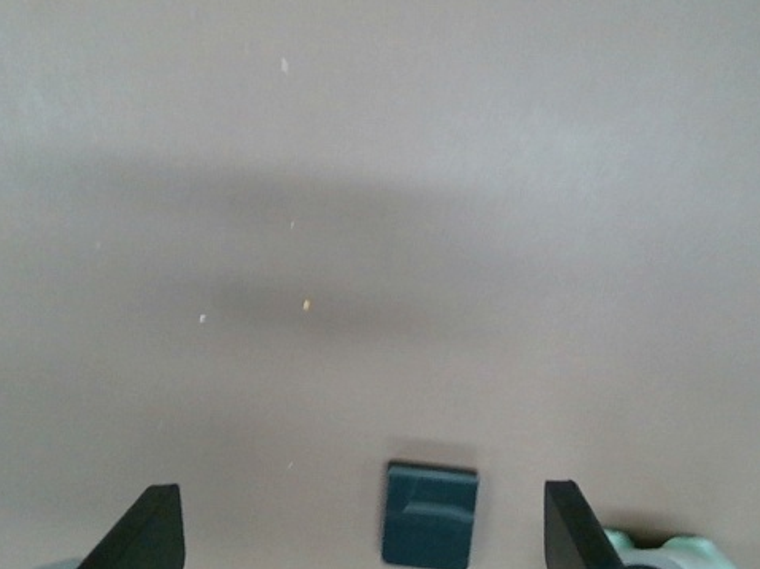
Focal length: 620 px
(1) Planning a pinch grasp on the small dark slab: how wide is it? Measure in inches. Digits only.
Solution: 2.8
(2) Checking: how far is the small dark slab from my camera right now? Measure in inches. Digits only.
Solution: 19.2
